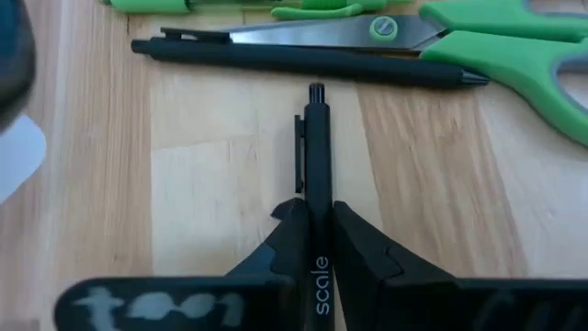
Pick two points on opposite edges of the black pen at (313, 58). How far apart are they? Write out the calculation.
Actual size: about 10.9 cm
Opposite edges: (133, 40), (483, 75)
Size in pixels = sqrt((483 - 133)^2 + (75 - 40)^2) = 352 px
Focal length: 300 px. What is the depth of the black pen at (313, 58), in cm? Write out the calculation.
Distance from the camera = focal length * actual size / size in pixels = 300 * 10.9 / 352 = 9.3 cm
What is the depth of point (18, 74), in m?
0.099
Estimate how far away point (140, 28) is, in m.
0.099
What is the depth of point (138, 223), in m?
0.088
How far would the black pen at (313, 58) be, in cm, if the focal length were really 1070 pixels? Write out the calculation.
Distance from the camera = focal length * actual size / size in pixels = 1070 * 10.9 / 352 = 33.1 cm
